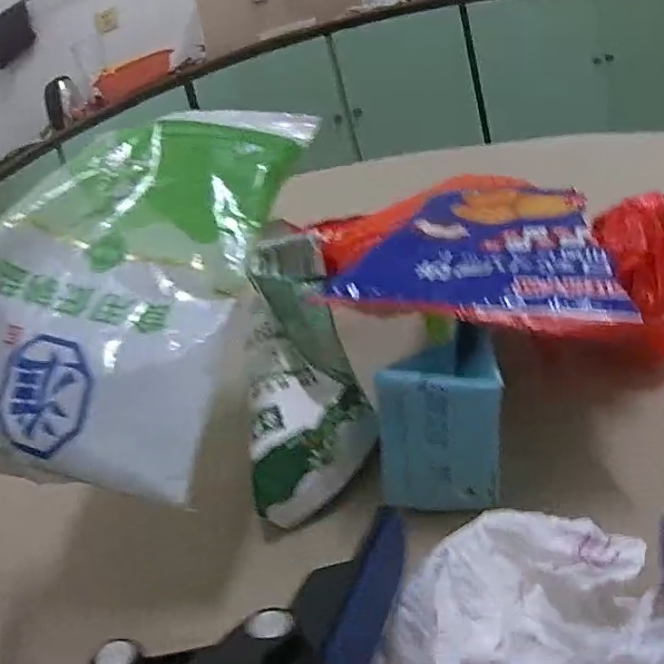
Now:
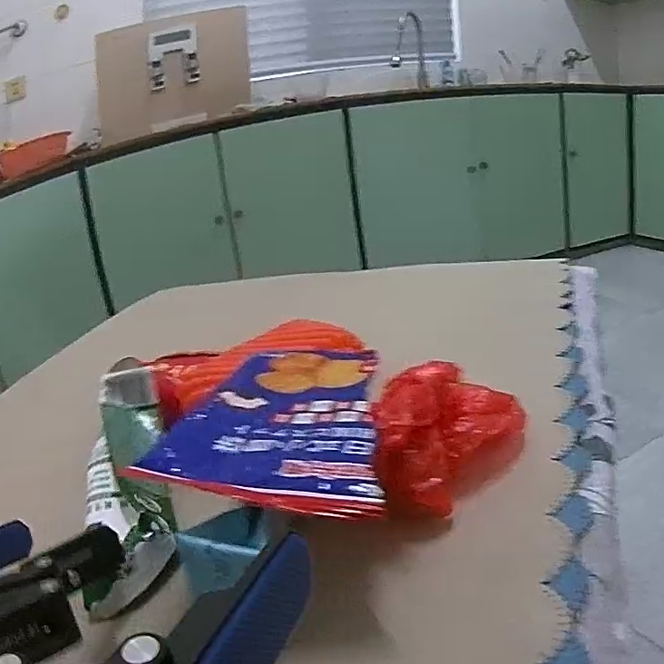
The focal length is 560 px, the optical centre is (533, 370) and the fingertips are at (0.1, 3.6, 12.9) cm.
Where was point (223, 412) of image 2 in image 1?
[417, 243]
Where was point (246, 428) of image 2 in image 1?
[450, 256]
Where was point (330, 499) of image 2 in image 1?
[578, 317]
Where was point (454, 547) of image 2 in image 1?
out of view
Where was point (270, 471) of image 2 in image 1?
[499, 289]
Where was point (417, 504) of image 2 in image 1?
[652, 341]
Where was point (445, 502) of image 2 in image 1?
out of view
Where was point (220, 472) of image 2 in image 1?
[434, 294]
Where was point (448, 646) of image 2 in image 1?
out of view
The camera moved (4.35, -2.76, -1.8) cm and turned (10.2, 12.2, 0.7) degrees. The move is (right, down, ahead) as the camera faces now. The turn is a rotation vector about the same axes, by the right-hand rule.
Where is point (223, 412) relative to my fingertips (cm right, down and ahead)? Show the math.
Same point in image 1: (417, 243)
Lens distortion: too large to triangulate
Estimated depth ≈ 19.5 cm
Right of the camera ≈ -12.2 cm
Down from the camera ≈ 1.7 cm
Offset = (right, down, depth) − fingertips = (-12.2, 1.7, 19.5) − (0.1, 3.6, 12.9) = (-12.3, -1.9, 6.6) cm
Is that point where the fingertips would close? no
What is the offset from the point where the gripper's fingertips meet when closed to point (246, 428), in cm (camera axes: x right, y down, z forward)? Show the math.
Same point in image 1: (450, 256)
Lens distortion: too large to triangulate
Estimated depth ≈ 18.9 cm
Right of the camera ≈ -10.8 cm
Down from the camera ≈ 2.2 cm
Offset = (right, down, depth) − fingertips = (-10.8, 2.2, 18.9) − (0.1, 3.6, 12.9) = (-10.9, -1.4, 6.0) cm
Is that point where the fingertips would close? no
